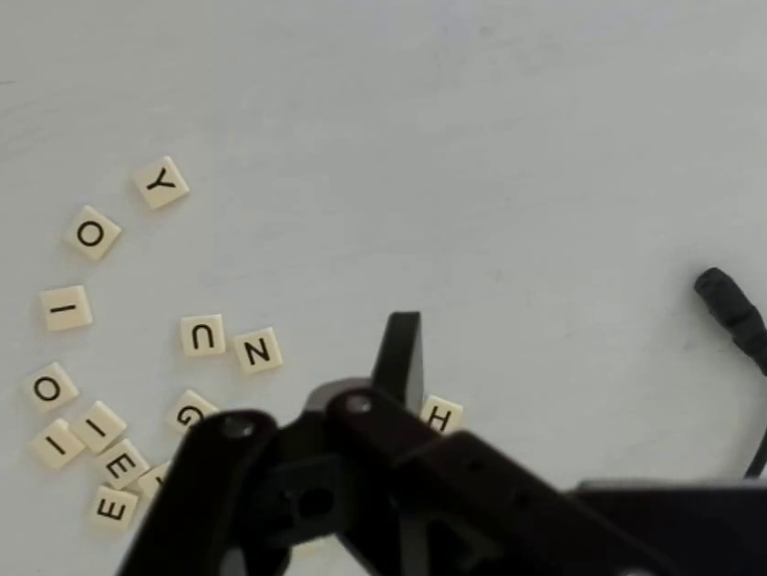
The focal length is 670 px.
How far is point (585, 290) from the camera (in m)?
0.332
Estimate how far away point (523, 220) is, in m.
0.324
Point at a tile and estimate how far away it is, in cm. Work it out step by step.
Pixel: (63, 300)
Endpoints: (43, 312), (89, 303)
Apparent size = √((89 − 43)² + (312 − 303)²) = 47 px
Physical size ≈ 2.0 cm
Depth = focal length × physical size / apparent size = 670 × 2.0 / 47 = 28.5 cm
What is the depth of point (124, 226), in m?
0.305
